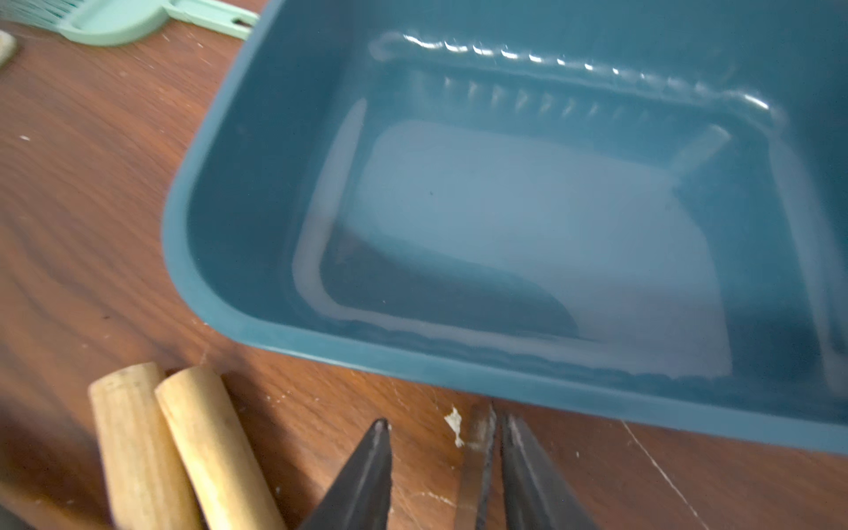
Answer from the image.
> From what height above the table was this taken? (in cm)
16.7
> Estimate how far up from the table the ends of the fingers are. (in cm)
6.0
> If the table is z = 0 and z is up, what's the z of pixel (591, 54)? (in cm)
2.4
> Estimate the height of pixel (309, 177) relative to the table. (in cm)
2.5
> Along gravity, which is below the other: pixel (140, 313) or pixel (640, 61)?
pixel (140, 313)
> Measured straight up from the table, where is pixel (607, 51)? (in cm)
2.6
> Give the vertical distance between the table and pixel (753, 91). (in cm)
2.1
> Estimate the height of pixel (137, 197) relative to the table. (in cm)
0.0
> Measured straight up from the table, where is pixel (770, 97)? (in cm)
2.1
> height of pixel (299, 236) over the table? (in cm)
1.8
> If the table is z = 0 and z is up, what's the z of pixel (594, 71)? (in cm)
1.6
